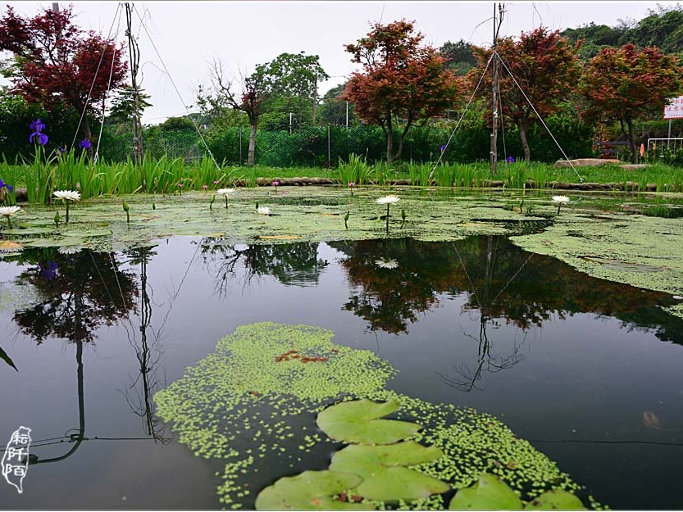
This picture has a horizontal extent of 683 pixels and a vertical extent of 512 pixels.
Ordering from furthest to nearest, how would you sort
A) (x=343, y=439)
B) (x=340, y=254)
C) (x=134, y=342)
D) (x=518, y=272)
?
1. (x=340, y=254)
2. (x=518, y=272)
3. (x=134, y=342)
4. (x=343, y=439)

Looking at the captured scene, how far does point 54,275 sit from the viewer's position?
1778mm

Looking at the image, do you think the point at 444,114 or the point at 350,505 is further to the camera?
the point at 444,114

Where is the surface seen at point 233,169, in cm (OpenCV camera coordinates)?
(-152, -122, 706)

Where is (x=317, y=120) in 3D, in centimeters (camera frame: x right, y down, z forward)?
(-104, -597, 2213)

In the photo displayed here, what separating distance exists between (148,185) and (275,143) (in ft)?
21.9

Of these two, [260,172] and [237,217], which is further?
[260,172]

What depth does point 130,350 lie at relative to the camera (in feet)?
3.71

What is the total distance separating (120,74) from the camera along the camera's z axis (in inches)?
400

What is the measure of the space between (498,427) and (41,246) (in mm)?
2180

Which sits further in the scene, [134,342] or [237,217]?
[237,217]

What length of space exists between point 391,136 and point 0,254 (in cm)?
881

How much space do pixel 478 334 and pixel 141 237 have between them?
190cm

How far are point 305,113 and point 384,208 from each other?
18117 mm

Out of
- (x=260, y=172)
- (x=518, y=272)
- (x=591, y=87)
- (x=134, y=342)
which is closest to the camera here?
(x=134, y=342)

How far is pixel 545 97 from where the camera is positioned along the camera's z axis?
10.0 meters

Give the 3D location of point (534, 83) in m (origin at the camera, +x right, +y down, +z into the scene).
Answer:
(3.87, -3.46, 10.00)

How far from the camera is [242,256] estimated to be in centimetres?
221

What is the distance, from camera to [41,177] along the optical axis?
3.71 metres

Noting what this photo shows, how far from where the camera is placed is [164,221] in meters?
3.07

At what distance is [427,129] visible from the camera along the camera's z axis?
11.2m

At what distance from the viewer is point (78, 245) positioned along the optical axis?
2.30m

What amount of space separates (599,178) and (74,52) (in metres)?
9.97
